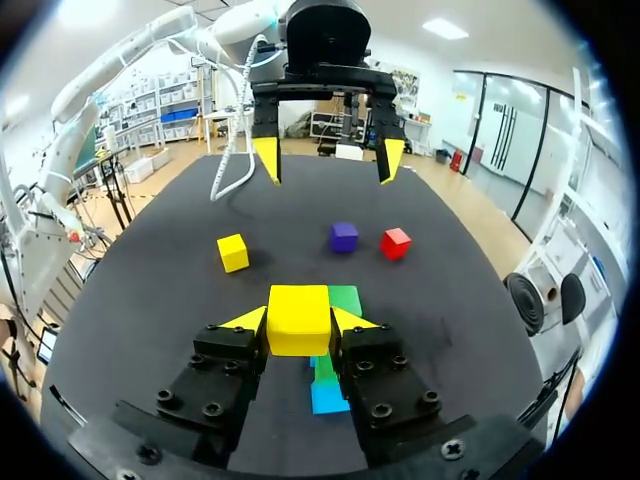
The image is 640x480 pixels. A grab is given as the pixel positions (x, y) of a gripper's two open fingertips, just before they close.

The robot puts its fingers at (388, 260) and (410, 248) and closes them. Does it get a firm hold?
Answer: Yes

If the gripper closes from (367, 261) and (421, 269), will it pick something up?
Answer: No

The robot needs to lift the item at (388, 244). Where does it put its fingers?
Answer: [[374, 242], [411, 255]]

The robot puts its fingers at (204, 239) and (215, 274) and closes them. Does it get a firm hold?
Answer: No

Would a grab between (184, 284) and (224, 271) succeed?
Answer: No

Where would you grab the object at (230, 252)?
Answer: [[214, 264], [253, 252]]

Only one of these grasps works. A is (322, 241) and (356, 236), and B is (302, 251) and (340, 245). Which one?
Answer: A

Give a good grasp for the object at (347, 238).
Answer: [[324, 230], [359, 256]]

